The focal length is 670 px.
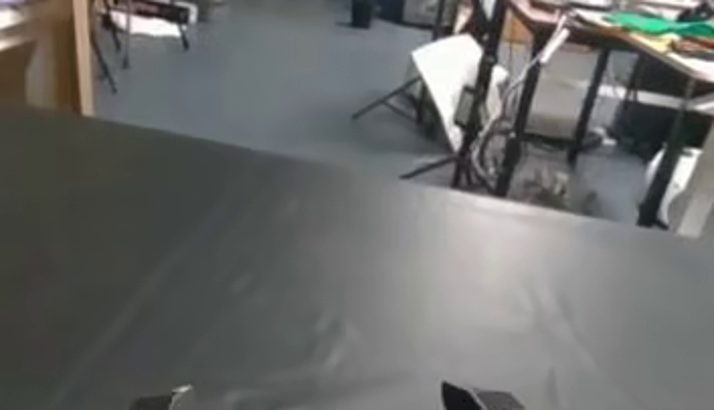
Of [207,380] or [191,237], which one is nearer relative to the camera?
[207,380]

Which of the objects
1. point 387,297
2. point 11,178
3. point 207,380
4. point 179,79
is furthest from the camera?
point 179,79

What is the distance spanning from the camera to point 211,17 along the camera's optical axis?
5.306m

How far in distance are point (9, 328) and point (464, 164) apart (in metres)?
2.131

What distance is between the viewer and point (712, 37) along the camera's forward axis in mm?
1694

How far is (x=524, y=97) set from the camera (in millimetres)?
2144

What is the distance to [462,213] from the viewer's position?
1.889 feet

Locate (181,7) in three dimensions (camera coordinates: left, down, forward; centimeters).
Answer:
(128.0, -142.8, 478.5)

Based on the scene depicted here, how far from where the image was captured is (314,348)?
1.241 feet

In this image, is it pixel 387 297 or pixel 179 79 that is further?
pixel 179 79

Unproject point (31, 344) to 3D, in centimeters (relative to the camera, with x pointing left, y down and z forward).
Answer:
(17.4, 7.4, 33.6)

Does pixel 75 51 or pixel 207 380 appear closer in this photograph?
pixel 207 380

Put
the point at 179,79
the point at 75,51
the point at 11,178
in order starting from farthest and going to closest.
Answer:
the point at 179,79
the point at 75,51
the point at 11,178

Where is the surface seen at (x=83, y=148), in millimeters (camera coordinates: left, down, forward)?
(246, -51, 580)

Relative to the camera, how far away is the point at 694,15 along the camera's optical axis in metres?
2.773

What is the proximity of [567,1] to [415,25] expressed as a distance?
3.721 m

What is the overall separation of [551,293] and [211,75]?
360.8cm

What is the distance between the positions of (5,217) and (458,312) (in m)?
0.320

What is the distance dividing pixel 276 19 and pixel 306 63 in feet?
4.473

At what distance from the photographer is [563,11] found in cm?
230.6

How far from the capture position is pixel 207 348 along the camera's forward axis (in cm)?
36.1

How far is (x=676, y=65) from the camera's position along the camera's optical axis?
1.458 m

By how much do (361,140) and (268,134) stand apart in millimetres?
443
